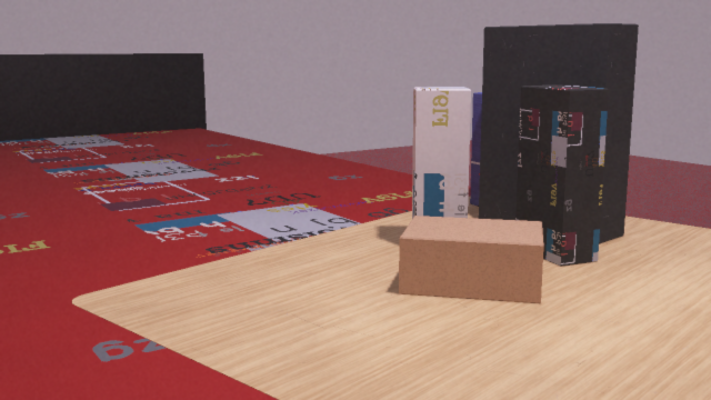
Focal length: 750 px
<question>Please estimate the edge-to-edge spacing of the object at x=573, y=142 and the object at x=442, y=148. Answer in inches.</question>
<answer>1.4 inches</answer>
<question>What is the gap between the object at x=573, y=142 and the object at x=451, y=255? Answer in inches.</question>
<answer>0.9 inches</answer>
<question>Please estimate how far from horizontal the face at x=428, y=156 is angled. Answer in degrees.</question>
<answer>90 deg</answer>
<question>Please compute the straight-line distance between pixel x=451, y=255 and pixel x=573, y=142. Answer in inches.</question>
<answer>4.7 inches</answer>
